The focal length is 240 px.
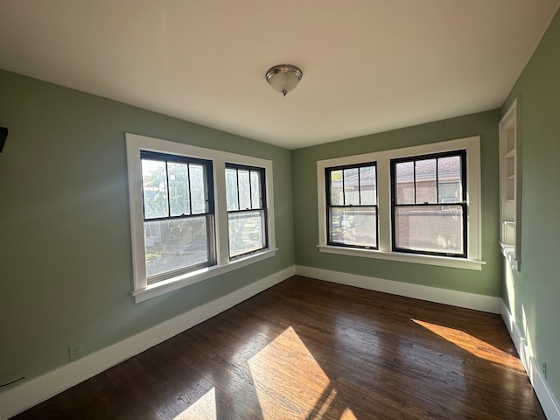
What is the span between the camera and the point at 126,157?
2312mm

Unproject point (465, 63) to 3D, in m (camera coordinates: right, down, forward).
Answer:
(1.41, -1.12, 1.81)

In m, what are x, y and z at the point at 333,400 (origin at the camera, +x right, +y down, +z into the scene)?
(0.40, 1.41, 1.76)

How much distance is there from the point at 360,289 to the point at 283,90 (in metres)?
3.25

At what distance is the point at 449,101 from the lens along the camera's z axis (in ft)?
8.39

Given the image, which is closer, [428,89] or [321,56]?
[321,56]

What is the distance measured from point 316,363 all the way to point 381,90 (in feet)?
8.47

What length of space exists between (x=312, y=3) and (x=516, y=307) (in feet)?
10.1

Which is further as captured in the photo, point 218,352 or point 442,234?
point 442,234

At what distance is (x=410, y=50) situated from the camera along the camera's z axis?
1620 millimetres

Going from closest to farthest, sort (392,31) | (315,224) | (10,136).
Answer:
(392,31), (10,136), (315,224)

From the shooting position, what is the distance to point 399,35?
1473mm

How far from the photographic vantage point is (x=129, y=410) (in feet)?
5.70

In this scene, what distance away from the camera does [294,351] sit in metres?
2.36

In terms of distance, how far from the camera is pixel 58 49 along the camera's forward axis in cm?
150

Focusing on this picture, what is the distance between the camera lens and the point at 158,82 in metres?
1.95

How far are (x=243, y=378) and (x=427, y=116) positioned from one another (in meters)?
3.54

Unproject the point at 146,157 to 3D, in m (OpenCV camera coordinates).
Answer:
(-1.43, -0.56, 2.54)

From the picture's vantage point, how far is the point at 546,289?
1.59 m

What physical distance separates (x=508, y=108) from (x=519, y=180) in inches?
33.9

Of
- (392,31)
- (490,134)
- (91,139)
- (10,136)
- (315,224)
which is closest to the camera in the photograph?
(392,31)

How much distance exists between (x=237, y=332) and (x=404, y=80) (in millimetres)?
3025

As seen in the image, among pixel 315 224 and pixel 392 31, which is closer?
pixel 392 31
